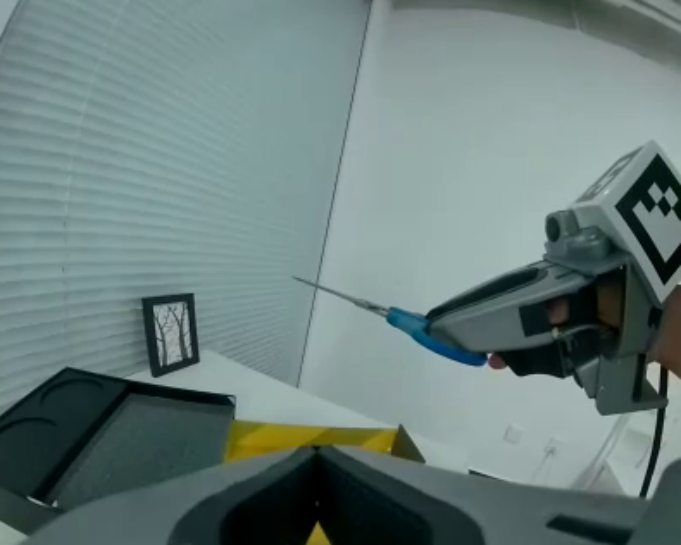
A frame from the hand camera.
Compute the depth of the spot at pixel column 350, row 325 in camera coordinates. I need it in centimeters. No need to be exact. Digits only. 111
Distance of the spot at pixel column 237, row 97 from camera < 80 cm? yes
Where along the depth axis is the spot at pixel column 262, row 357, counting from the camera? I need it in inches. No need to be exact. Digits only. 34
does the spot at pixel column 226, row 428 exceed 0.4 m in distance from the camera no
